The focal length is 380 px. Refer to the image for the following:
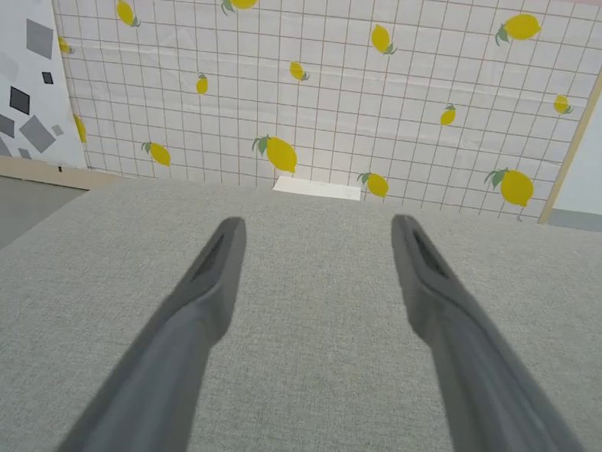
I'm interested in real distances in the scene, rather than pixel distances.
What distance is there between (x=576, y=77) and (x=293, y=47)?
0.61 m

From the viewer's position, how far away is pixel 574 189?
1054mm

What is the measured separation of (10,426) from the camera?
7.95 inches

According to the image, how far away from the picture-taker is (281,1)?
0.76 metres

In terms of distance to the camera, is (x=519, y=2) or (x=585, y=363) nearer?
(x=585, y=363)

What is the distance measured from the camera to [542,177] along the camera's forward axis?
86.6 cm

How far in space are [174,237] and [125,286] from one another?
72mm

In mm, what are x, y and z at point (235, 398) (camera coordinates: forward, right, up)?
(221, -38, -99)

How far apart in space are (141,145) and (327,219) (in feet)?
2.58

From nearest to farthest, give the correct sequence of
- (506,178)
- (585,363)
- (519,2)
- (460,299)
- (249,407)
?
(460,299)
(249,407)
(585,363)
(519,2)
(506,178)

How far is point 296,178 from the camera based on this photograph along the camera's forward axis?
0.97 metres

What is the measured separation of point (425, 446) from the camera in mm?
204

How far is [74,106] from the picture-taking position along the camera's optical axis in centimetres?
96.7

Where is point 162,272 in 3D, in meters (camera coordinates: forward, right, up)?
(0.310, -0.114, -0.037)

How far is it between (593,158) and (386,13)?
0.73m

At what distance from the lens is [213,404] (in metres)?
0.22

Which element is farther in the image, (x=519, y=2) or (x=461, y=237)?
(x=519, y=2)

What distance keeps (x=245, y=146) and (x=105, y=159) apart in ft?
1.37

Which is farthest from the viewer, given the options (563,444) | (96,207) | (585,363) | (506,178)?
(506,178)

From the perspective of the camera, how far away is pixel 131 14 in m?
0.82

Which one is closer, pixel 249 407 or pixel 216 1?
pixel 249 407

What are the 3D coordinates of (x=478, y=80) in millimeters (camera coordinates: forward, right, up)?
(781, 383, 316)

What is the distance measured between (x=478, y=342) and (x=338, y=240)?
0.960 feet
